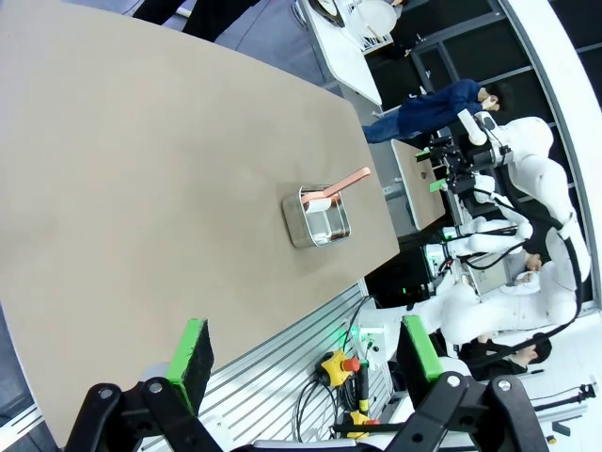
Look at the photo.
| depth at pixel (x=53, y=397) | 26.2 centimeters. |
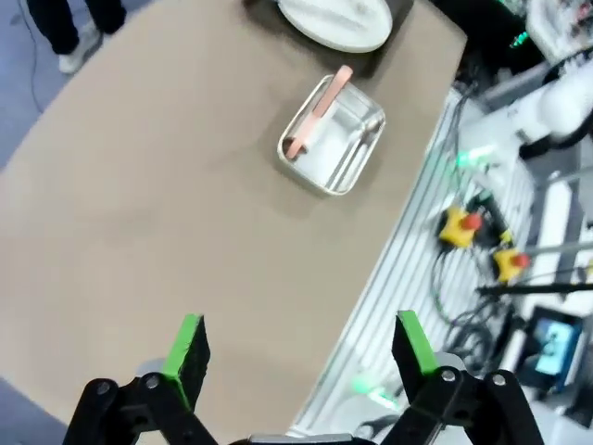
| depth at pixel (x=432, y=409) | 8.0 centimeters. |
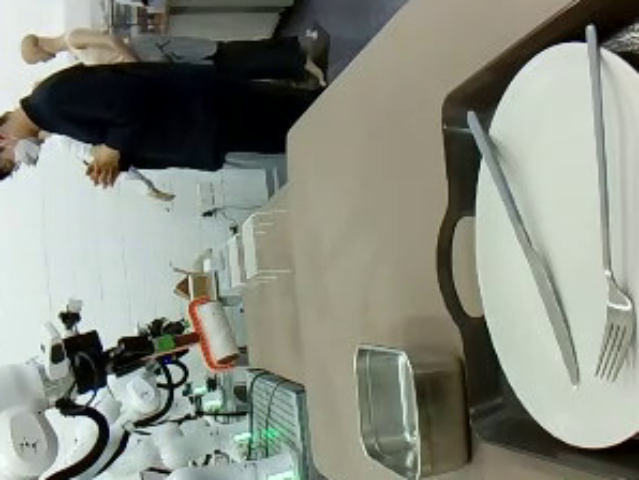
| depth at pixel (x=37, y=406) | 110.4 centimeters. |
